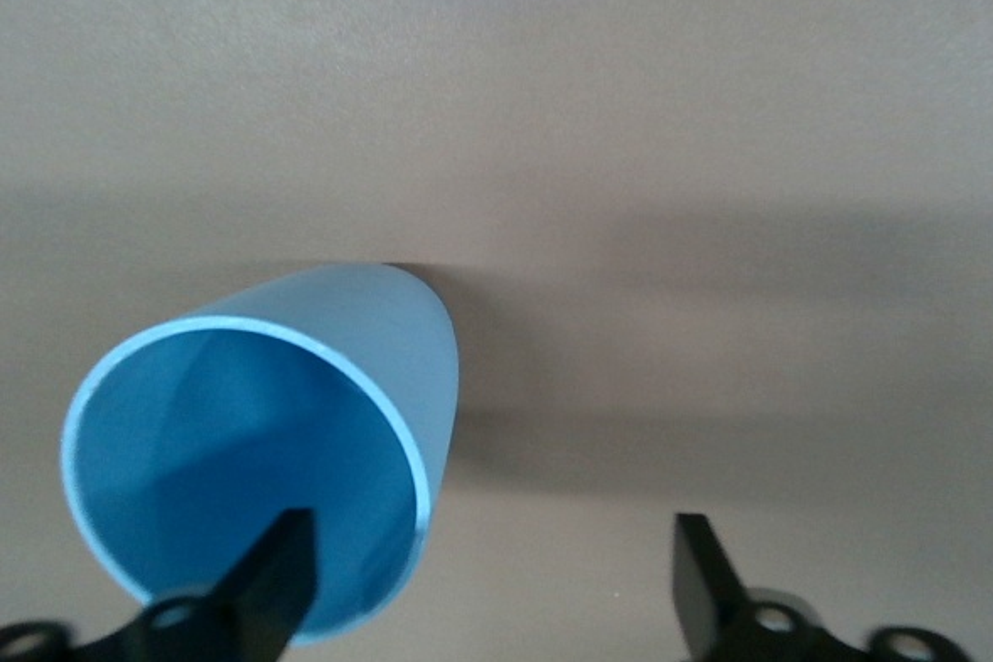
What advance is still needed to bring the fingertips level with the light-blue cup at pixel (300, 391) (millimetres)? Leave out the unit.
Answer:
64
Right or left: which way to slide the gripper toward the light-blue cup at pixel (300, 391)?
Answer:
left
